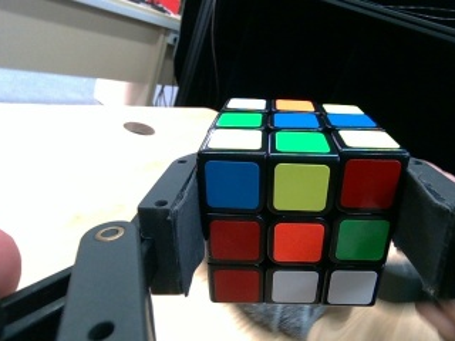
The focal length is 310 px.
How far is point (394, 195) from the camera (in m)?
0.09
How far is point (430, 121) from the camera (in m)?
1.15
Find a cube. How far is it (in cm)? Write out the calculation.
Location: (302, 203)
Endpoints: (201, 199), (397, 204)
Apparent size = √((397 - 201)² + (204 - 199)²) = 196 px
True size ≈ 6.0 cm
Distance = focal length · true size / apparent size = 310 · 6.0 / 196 = 9.5 cm
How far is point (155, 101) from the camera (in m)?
2.00
